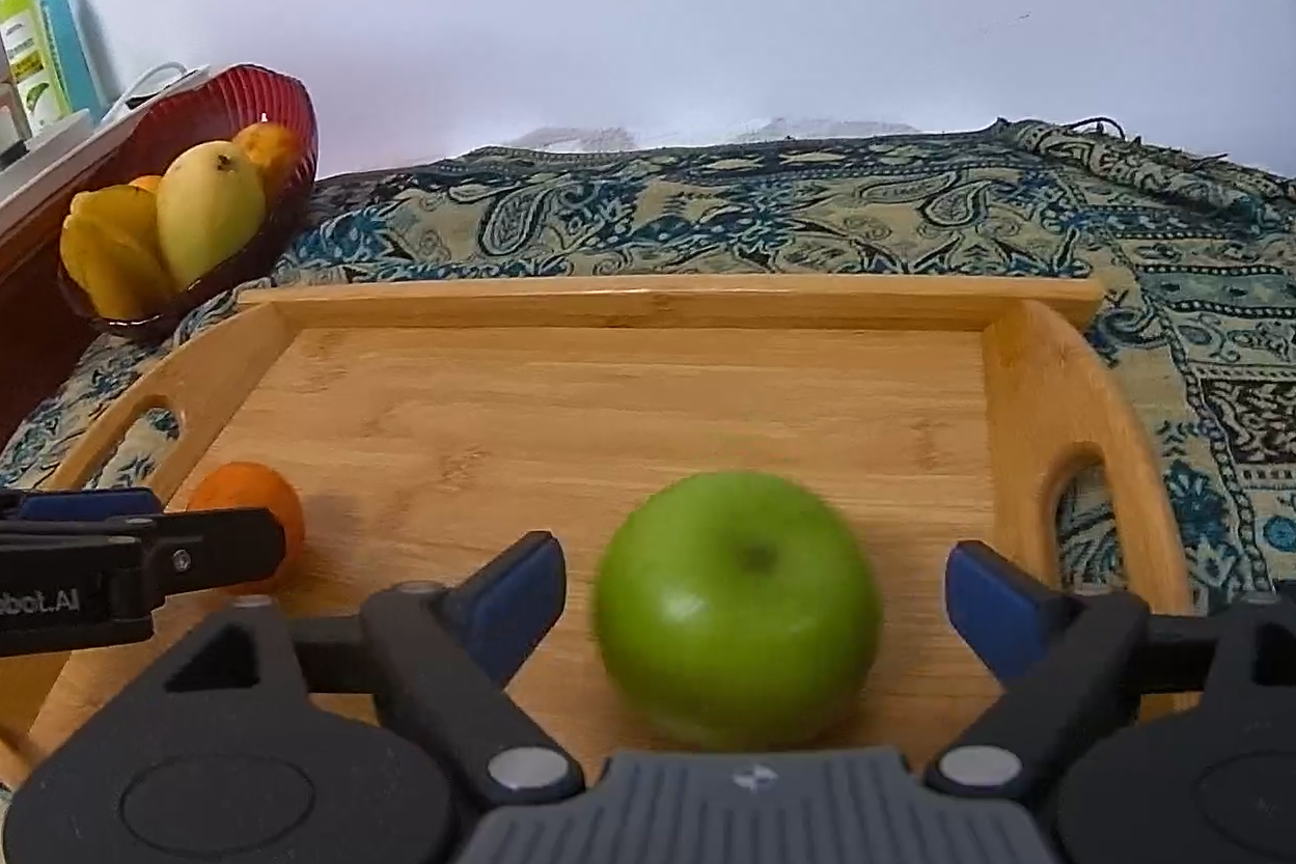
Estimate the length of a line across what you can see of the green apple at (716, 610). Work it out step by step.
True size ~ 5.3 cm
Endpoints: (593, 610), (880, 610)
Size in pixels = 880 - 593 = 287 px
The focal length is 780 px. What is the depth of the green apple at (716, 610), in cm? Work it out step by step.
Distance = focal length * true size / size in pixels = 780 * 5.3 / 287 = 14.4 cm
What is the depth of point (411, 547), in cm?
21.2
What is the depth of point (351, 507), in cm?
22.7
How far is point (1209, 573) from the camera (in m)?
0.181
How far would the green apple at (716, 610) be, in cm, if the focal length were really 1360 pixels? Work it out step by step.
Distance = focal length * true size / size in pixels = 1360 * 5.3 / 287 = 25.1 cm
